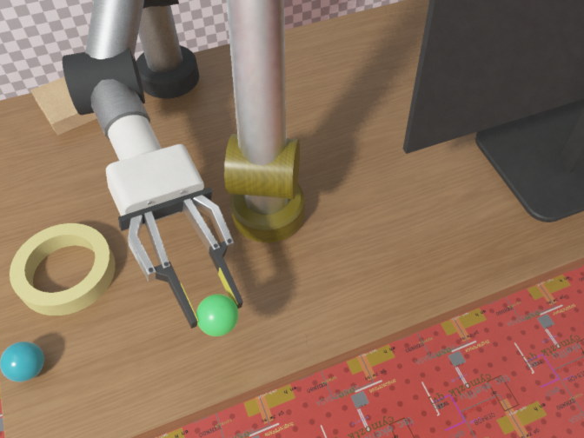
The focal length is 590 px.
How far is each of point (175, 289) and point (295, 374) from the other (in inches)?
6.24

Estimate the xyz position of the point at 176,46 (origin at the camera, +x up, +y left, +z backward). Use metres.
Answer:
(0.238, 0.158, -0.817)

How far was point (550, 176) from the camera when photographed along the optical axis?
0.738 m

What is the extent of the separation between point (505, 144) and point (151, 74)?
0.498 metres

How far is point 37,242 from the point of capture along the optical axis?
68.7 cm

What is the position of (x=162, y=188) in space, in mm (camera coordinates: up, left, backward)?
(31, 129, -591)

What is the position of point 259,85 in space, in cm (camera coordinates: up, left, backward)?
(12.6, 3.1, -55.7)

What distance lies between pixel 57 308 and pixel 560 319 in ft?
4.667

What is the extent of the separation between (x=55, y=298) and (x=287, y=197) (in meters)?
0.271

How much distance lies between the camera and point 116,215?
73.7cm

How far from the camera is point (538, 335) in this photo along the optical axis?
1.598 metres

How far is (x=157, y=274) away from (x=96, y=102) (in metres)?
0.210

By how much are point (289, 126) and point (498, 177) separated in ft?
0.952

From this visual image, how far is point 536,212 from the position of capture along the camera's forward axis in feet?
2.319

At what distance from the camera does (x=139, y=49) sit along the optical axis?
1121mm

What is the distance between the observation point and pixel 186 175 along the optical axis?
0.604 meters

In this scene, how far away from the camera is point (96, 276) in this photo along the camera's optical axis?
65.9cm

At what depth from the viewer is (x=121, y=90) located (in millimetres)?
641
